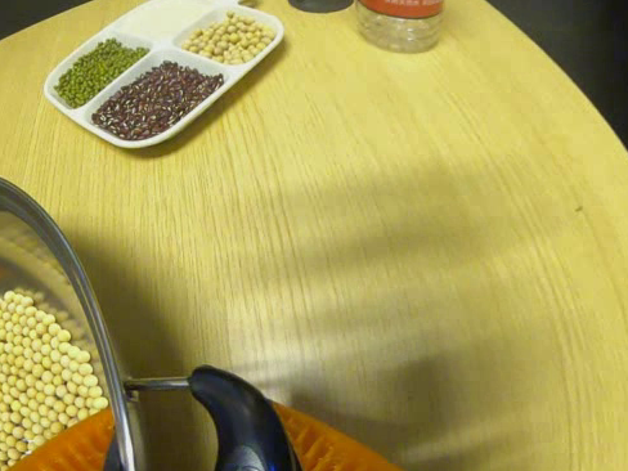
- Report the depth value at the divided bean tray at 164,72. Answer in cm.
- 25.3 centimeters
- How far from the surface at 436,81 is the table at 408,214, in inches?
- 4.5 inches
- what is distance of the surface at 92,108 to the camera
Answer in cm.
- 23.7 centimeters
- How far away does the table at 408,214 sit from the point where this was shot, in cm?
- 20.3 centimeters
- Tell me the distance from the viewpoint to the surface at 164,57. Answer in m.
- 0.260 meters
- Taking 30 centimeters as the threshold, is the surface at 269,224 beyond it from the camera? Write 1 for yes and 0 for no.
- 0
